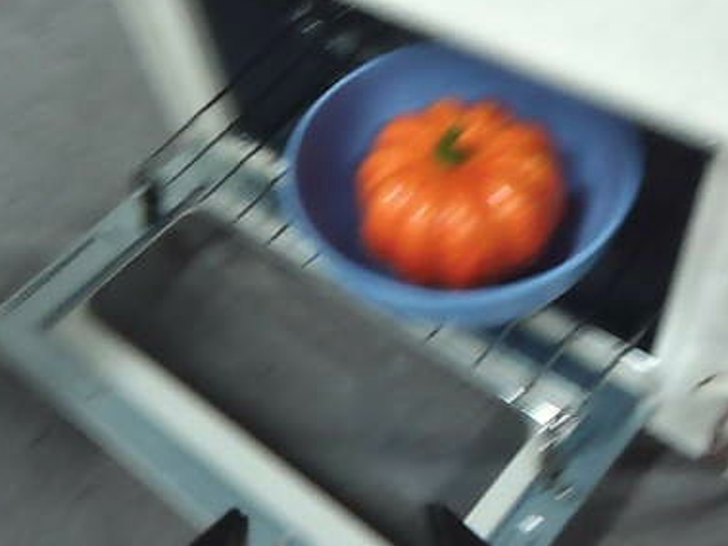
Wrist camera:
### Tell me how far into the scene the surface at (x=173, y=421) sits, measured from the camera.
~0.392 m

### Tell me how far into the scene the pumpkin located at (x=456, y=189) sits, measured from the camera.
~0.332 m

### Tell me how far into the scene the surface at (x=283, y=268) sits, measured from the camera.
~0.490 m

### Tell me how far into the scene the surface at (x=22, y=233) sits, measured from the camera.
~0.527 m

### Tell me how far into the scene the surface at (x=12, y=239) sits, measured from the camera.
~0.524 m

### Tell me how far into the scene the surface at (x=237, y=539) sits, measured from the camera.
~0.109 m

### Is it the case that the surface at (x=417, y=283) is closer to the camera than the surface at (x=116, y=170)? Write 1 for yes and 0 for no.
1

